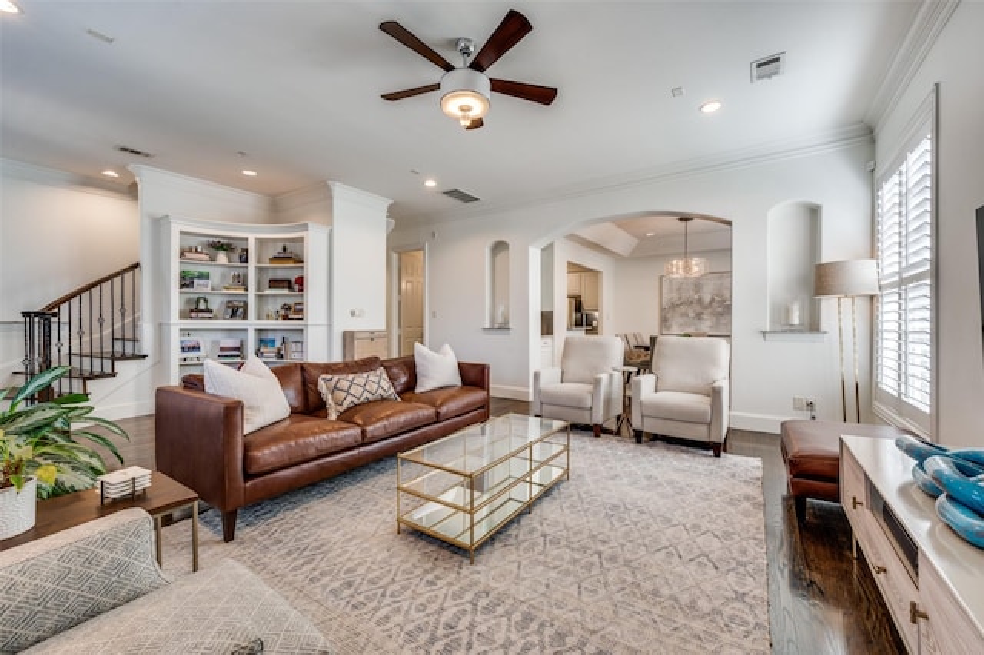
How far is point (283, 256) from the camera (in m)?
5.408
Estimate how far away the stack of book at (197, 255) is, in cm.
507.4
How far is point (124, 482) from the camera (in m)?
1.562
